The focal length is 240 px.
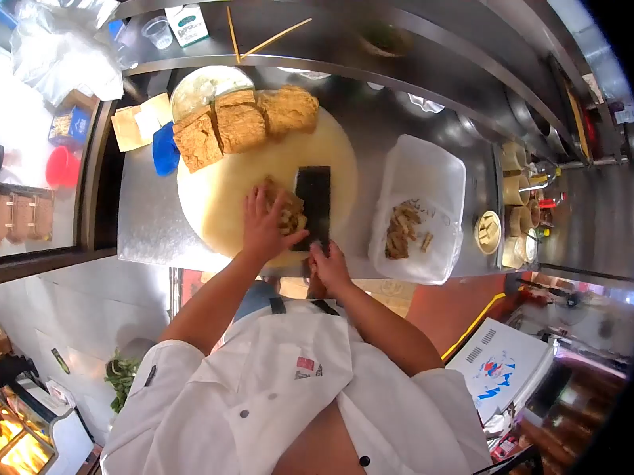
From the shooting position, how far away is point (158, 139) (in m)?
0.552

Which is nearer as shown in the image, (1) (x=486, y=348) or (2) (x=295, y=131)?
(2) (x=295, y=131)

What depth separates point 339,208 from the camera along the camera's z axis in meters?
0.635

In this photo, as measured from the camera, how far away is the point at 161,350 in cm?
28.7

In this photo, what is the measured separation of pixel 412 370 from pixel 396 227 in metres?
0.422

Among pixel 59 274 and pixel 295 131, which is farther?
pixel 59 274

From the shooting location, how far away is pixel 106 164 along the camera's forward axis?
565mm

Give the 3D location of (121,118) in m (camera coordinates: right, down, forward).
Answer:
(-0.566, -0.353, 0.475)

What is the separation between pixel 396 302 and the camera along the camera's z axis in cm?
174.7

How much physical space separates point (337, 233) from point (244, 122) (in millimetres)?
370

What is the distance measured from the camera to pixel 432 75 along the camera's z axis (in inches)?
32.73

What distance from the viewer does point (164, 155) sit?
0.565 m

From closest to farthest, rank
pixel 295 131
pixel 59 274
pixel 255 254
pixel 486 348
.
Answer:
pixel 255 254, pixel 295 131, pixel 59 274, pixel 486 348

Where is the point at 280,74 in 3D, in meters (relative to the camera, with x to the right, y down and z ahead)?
(-0.101, -0.517, 0.637)

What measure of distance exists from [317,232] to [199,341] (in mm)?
368

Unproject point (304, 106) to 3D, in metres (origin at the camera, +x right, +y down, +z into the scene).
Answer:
(-0.023, -0.325, 0.542)

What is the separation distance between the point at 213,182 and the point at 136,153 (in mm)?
319

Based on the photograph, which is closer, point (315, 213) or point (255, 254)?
point (255, 254)

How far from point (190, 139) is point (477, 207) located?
3.482 feet

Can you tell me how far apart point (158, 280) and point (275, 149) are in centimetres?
126.5

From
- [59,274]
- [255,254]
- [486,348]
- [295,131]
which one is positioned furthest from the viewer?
[486,348]

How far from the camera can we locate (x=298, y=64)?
621 mm

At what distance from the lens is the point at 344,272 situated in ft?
1.796
